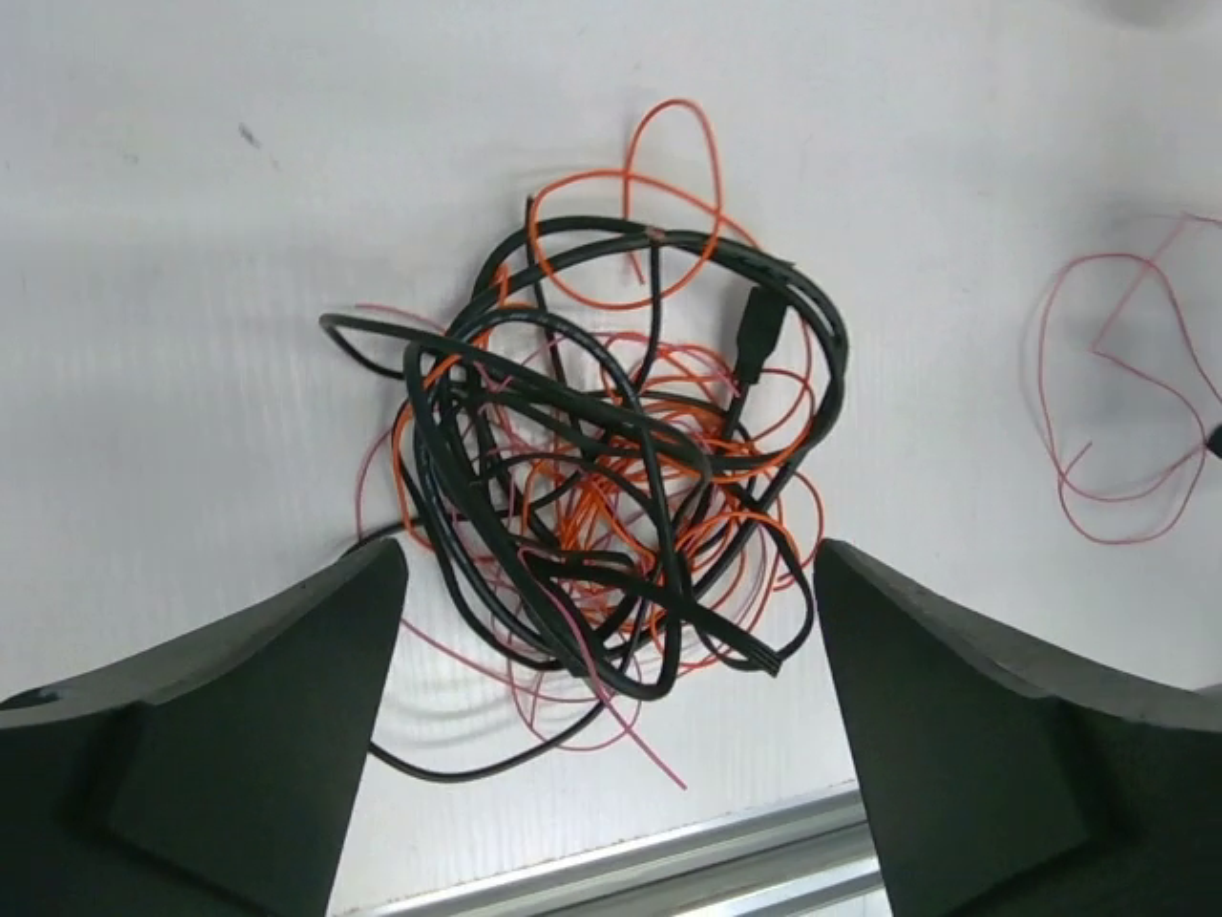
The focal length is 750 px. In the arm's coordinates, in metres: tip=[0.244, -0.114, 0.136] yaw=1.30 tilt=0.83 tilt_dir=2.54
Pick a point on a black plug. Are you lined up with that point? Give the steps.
Black plug: pixel (766, 310)
Spot straight below the gripper: (505, 517)
Gap right in the picture ≈ 0.113 m
Gap up in the picture ≈ 0.067 m
Picture right, in the arm's axes = (cos(yaw), sin(yaw)) = (cos(1.30), sin(1.30)) = (0.267, 0.964)
Picture up, in the arm's axes = (-sin(yaw), cos(yaw)) = (-0.964, 0.267)
Move = gap right × picture right + gap up × picture up = 0.113 × (0.267, 0.964) + 0.067 × (-0.964, 0.267) = (-0.034, 0.127) m
New position = tip + move = (0.244, -0.114) + (-0.034, 0.127) = (0.210, 0.013) m
Length of the move = √((-0.034)² + 0.127²) = 0.131 m
Lined up (within 0.02 m)? 0.131 ≥ 0.02, so no
